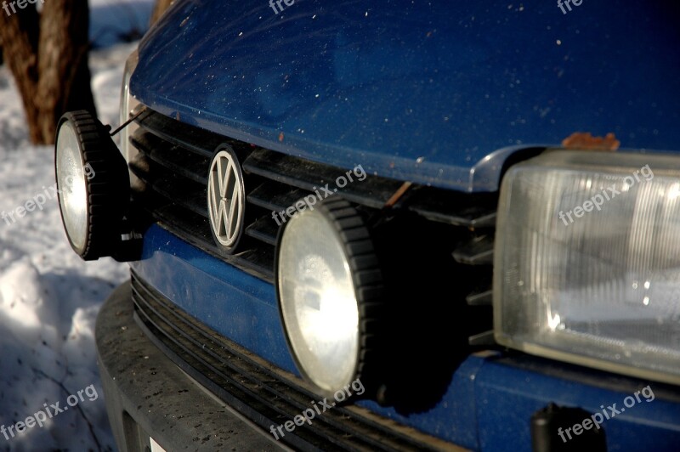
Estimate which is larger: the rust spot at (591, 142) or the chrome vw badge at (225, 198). chrome vw badge
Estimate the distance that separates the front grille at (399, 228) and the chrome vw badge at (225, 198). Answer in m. 0.30
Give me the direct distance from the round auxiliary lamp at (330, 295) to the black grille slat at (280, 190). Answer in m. 0.20
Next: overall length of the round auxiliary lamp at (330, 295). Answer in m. 0.18
